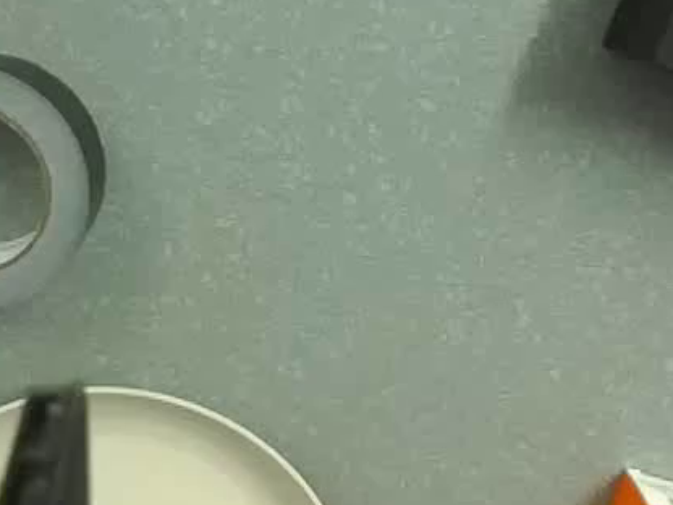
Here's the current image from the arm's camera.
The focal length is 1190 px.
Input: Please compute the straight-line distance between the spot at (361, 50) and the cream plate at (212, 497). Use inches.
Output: 9.6
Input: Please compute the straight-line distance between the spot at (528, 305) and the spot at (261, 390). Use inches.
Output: 5.5
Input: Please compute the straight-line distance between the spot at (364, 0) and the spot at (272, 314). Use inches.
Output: 6.3
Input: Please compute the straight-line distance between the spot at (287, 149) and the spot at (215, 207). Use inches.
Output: 1.8
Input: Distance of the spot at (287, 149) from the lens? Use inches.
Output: 22.9
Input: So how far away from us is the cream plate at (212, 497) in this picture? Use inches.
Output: 24.5
